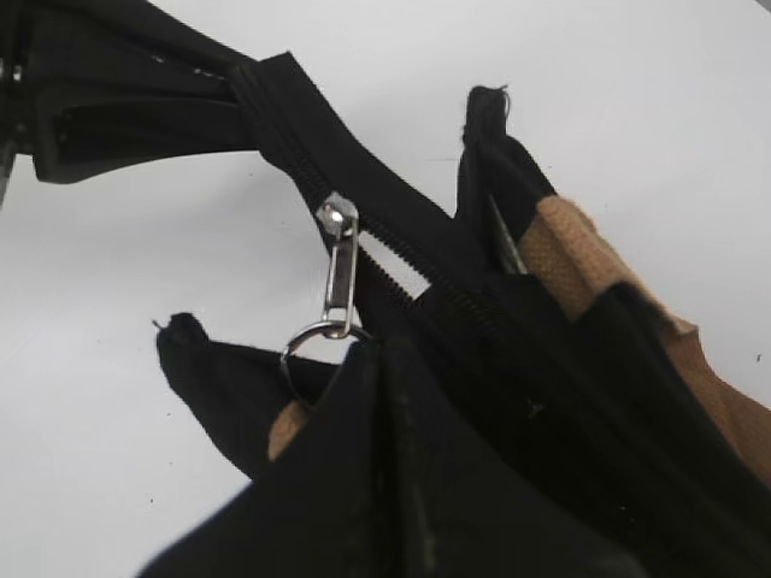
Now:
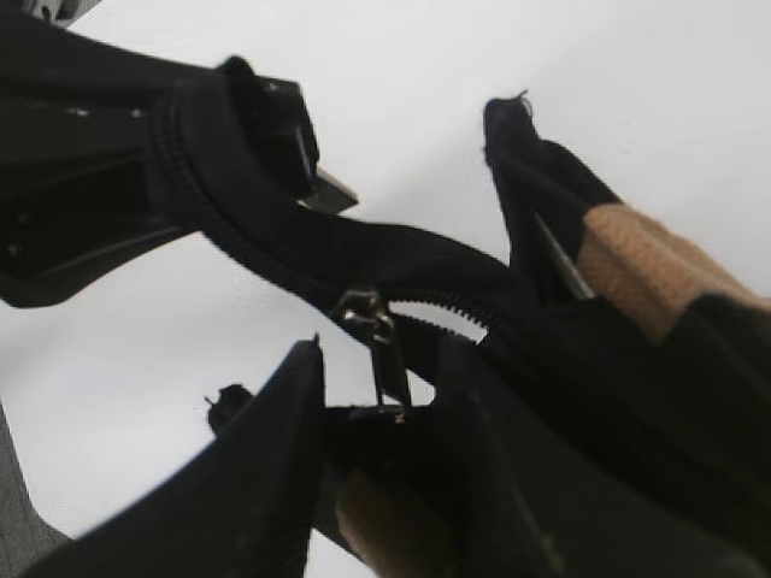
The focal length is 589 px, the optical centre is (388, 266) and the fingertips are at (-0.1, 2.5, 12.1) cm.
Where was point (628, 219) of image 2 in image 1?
[572, 211]
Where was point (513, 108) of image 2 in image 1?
[495, 98]
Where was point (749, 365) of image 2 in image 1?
[645, 342]
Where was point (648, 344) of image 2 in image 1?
[566, 320]
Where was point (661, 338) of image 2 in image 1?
[578, 315]
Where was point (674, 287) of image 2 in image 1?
[599, 271]
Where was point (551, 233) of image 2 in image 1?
[500, 215]
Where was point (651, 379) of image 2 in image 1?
[567, 345]
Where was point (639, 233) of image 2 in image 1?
[578, 223]
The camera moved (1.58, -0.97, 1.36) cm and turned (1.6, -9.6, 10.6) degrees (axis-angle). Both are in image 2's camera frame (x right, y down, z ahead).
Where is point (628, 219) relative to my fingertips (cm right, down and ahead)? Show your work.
In image 1: (572, 211)
Lens distortion: small
With the camera's turn undone = (572, 211) rotated by (-1.6, 9.6, -10.6) degrees = (673, 180)
Parallax in x = 673 - 628 = 45 px
Pixels from centre = 673 - 388 = 285 px
Depth = (focal length × move right - pixels from centre × move ahead) / parallax = (589 × 1.58 - 285 × 1.36) / 45 = (930.62 - 387.6) / 45 = 543.02 / 45 = 12.1 cm
Right of the camera = (x - centre x) × depth / focal length = (628 - 388) × 12.1 / 589 = 4.9 cm
Down from the camera = (y - centre y) × depth / focal length = (219 - 266) × 12.1 / 589 = -1.0 cm
Offset = (right, down, depth) - fingertips = (4.9, -1.0, 12.1) - (-0.1, 2.5, 12.1) = (5.0, -3.5, 0.0) cm
Is that point where the fingertips would close? no
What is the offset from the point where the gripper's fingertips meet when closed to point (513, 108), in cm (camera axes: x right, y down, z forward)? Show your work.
In image 1: (495, 98)
Lens distortion: small
With the camera's turn undone = (495, 98) rotated by (-1.6, 9.6, -10.6) degrees = (566, 82)
Parallax in x = 566 - 513 = 53 px
Pixels from centre = 566 - 388 = 178 px
Depth = (focal length × move right - pixels from centre × move ahead) / parallax = (589 × 1.58 - 178 × 1.36) / 53 = (930.62 - 242.08) / 53 = 688.54 / 53 = 13.0 cm
Right of the camera = (x - centre x) × depth / focal length = (513 - 388) × 13.0 / 589 = 2.8 cm
Down from the camera = (y - centre y) × depth / focal length = (108 - 266) × 13.0 / 589 = -3.5 cm
Offset = (right, down, depth) - fingertips = (2.8, -3.5, 13.0) - (-0.1, 2.5, 12.1) = (2.9, -6.0, 0.9) cm
Is that point where the fingertips would close? no
